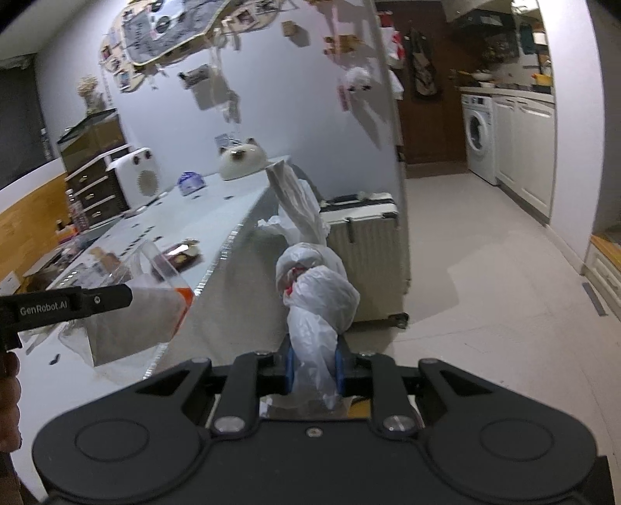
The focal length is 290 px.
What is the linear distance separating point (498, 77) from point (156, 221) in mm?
3175

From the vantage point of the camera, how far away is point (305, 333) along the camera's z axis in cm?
12.1

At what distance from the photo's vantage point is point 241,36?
806mm

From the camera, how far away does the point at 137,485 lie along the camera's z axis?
0.03 meters

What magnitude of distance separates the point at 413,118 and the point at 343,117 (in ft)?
7.35

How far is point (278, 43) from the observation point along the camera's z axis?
2.698 ft

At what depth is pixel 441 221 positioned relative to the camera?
191.9 centimetres

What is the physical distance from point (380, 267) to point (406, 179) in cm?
206.2

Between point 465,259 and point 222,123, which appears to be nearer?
point 222,123

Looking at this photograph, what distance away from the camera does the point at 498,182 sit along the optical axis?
2.19 m

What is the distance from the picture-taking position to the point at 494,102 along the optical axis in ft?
5.68

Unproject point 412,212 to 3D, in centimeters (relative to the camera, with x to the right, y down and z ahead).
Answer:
(74.4, -44.6, 212.9)

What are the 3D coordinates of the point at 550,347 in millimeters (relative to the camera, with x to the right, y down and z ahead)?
(978, 324, 881)

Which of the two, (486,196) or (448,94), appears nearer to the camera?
(486,196)

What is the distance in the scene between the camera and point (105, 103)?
0.94 meters

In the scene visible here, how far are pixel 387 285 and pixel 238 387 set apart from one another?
1.08m

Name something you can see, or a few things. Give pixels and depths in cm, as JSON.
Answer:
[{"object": "tiled floor", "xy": [485, 272], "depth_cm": 137.0}, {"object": "washing machine", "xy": [479, 136], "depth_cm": 218.1}, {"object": "pale suitcase", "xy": [369, 253], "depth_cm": 103.0}, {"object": "knotted white trash bag", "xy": [316, 289], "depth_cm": 13.1}]

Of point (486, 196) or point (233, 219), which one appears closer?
point (233, 219)
